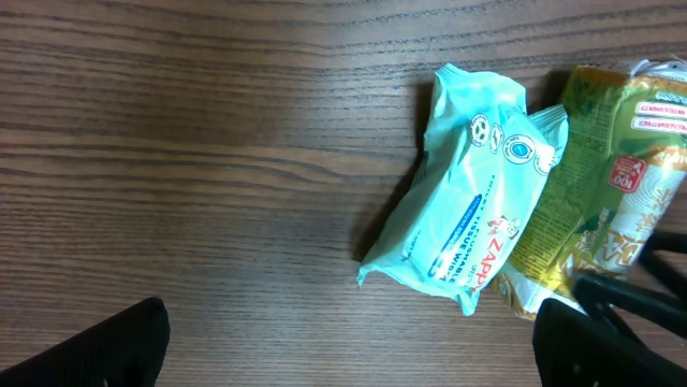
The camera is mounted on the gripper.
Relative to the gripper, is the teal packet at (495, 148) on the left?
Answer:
no
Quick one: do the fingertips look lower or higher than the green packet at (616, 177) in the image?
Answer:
lower
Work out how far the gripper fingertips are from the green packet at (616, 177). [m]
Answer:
around 0.142m
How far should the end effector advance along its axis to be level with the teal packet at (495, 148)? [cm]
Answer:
around 8.2cm
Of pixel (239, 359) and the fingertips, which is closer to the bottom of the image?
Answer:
pixel (239, 359)
